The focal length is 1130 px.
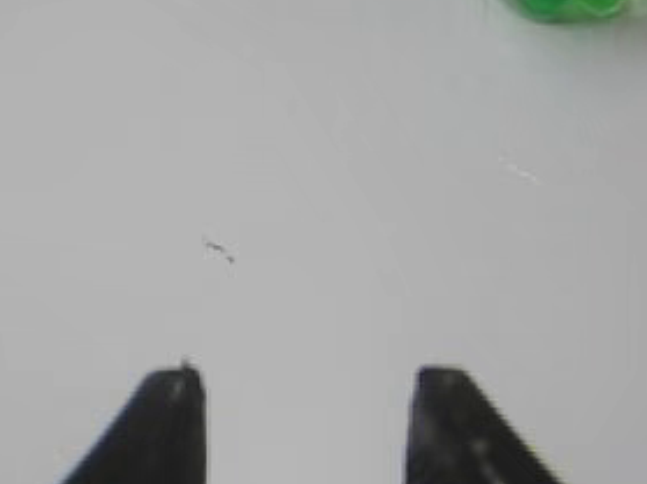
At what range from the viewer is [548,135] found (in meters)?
0.434

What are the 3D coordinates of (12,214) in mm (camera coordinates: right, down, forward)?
(-114, -10, 415)

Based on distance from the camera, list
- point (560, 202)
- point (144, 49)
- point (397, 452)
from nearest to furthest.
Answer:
point (397, 452)
point (560, 202)
point (144, 49)

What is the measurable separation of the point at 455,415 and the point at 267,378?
275 mm

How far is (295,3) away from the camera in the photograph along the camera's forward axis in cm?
47.5

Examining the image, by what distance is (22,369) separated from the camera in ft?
1.246

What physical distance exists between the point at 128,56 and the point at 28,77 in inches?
1.61

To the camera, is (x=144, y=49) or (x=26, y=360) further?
(x=144, y=49)

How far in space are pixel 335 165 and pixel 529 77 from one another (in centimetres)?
8.9

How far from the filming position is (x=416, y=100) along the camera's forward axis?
444mm

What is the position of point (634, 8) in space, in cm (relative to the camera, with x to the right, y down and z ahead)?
(12.9, -9.7, 47.2)

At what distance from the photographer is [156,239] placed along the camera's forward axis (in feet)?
1.341

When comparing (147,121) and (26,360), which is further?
(147,121)

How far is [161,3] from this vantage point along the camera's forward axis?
0.476 m

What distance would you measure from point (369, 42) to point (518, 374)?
156 millimetres

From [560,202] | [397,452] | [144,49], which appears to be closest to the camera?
[397,452]

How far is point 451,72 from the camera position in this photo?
45.3cm

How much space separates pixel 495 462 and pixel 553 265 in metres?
0.311

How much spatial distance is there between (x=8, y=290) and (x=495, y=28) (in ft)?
0.723

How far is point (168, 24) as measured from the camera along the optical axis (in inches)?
18.46

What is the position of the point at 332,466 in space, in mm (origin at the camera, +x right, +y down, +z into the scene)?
(3, 69, 361)

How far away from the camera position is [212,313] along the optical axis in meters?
0.392
